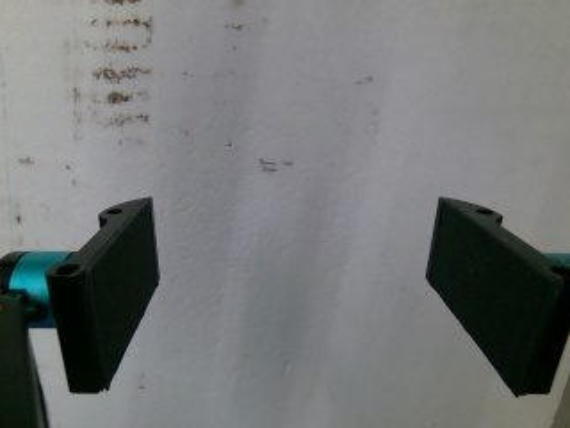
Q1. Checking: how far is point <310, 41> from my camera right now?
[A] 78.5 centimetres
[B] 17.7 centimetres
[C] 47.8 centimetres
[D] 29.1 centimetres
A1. B

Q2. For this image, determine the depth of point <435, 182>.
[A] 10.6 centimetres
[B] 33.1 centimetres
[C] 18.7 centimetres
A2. C

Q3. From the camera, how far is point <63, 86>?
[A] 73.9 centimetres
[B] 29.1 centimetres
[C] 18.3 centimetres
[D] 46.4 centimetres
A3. C

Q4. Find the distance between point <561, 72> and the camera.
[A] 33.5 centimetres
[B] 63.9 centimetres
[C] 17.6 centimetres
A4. C

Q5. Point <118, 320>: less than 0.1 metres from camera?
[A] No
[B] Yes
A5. B

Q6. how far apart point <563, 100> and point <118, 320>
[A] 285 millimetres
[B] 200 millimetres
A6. B

